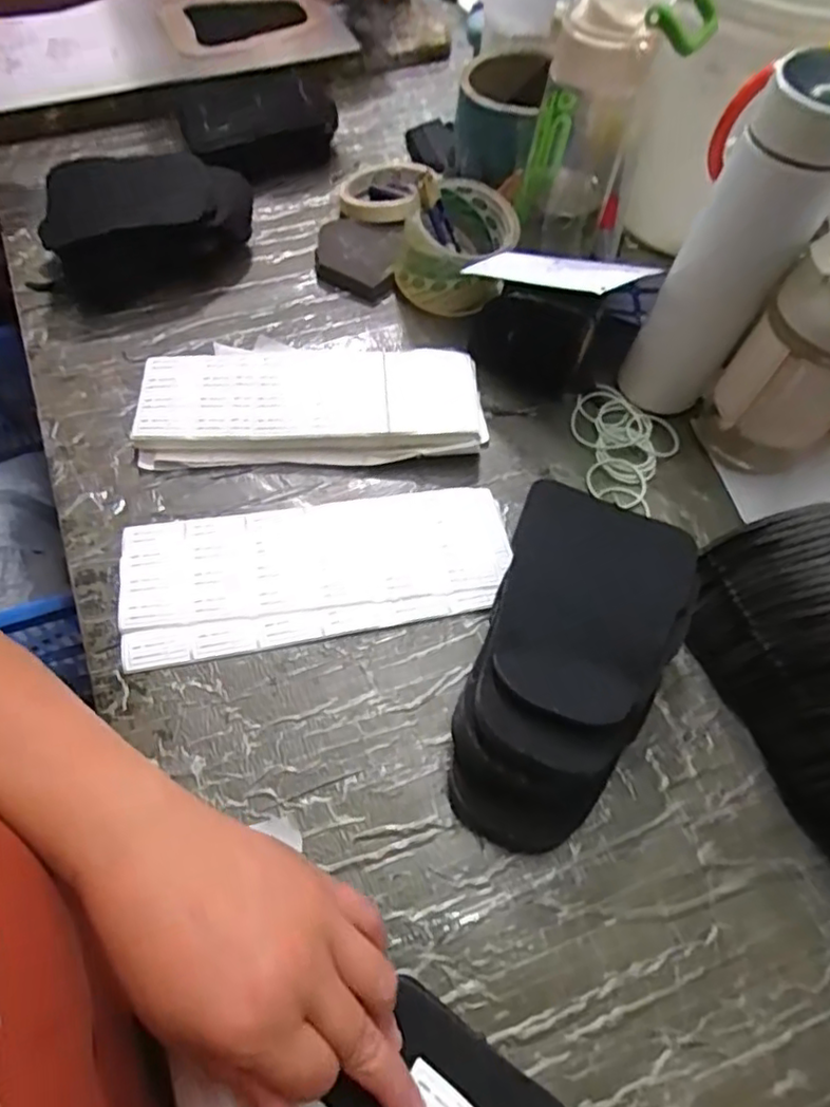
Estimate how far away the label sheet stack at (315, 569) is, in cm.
45.5
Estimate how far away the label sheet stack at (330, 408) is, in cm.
51.7
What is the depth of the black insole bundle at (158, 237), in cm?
57.8
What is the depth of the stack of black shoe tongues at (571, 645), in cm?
38.4
